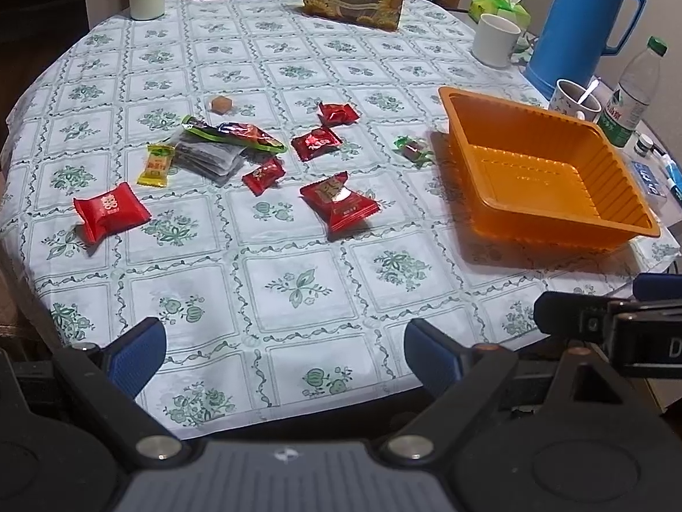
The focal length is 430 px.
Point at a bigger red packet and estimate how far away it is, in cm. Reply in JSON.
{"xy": [338, 200], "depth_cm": 39.8}
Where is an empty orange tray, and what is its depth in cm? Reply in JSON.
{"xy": [551, 169], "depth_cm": 51.8}
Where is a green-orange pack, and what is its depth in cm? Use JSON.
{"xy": [233, 134], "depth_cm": 44.6}
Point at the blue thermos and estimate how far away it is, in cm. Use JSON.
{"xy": [585, 4], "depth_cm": 53.0}
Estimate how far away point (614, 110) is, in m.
0.510
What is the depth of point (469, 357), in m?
0.094
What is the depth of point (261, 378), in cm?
30.6
